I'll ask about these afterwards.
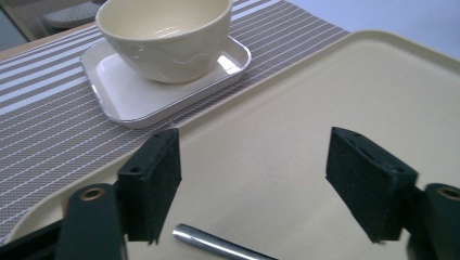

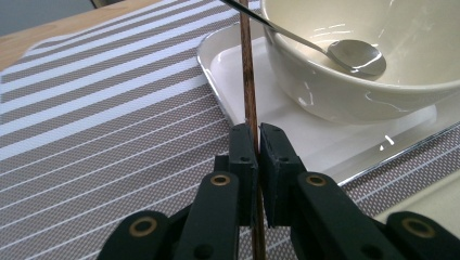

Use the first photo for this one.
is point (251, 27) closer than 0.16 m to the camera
no
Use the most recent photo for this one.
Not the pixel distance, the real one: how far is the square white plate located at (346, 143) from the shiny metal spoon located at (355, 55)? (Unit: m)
0.068 m
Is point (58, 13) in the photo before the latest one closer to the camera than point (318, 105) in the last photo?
no
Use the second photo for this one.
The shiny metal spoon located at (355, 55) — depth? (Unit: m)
0.173 m
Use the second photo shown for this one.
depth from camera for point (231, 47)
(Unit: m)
0.207 m
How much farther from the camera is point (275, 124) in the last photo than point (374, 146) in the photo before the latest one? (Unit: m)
0.088 m
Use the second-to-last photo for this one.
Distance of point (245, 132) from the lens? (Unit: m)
0.197 m
